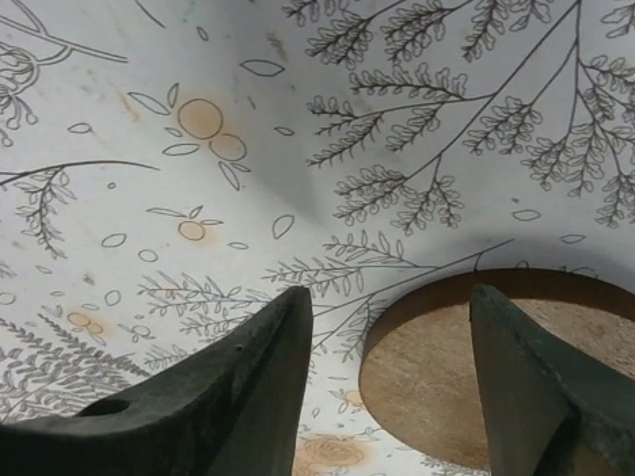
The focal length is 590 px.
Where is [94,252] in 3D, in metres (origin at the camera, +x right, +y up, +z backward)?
(-0.072, -0.005, -0.202)

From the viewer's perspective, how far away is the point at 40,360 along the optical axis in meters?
0.262

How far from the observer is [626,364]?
0.166 metres

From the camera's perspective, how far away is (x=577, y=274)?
161 millimetres

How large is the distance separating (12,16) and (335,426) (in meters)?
0.188

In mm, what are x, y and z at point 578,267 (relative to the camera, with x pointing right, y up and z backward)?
(74, -9, -159)

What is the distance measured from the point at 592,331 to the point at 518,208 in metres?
0.044

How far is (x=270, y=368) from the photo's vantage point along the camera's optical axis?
0.345 feet

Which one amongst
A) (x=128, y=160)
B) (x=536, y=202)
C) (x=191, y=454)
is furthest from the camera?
(x=128, y=160)

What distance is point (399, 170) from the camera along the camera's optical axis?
0.490ft

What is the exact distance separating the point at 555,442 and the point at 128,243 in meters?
0.153

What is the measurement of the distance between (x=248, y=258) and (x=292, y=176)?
38 mm

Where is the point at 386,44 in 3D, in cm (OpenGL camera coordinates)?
(1.5, 4.2, -12.6)

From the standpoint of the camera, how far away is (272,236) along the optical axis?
6.99 inches

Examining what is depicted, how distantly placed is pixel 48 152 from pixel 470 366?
14.0 cm

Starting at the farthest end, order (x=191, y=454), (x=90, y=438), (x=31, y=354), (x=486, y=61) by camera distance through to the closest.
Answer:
1. (x=31, y=354)
2. (x=486, y=61)
3. (x=191, y=454)
4. (x=90, y=438)

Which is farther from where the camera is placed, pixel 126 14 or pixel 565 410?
pixel 126 14

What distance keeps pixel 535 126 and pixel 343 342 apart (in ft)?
0.350

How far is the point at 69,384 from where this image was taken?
0.893 feet

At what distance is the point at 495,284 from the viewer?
0.533 ft

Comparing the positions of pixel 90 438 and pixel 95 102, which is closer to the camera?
pixel 90 438

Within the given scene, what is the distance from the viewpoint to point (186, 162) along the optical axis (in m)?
0.164

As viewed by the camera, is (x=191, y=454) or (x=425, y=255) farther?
(x=425, y=255)
